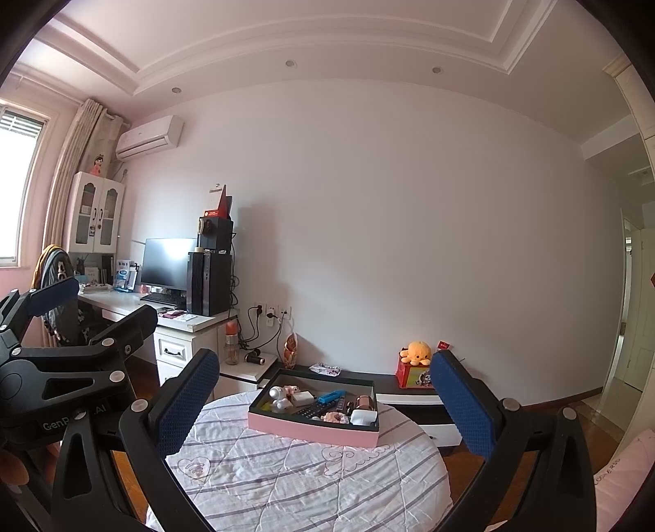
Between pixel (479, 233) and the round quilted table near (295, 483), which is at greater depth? Pixel (479, 233)
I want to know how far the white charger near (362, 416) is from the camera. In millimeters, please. Approx. 492 millimeters
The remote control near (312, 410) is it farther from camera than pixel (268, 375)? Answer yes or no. No
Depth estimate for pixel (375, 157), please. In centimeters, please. Approx. 154.5 centimeters
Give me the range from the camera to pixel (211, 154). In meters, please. Approx. 1.697 meters
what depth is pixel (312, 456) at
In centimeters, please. Approx. 40.9 centimeters
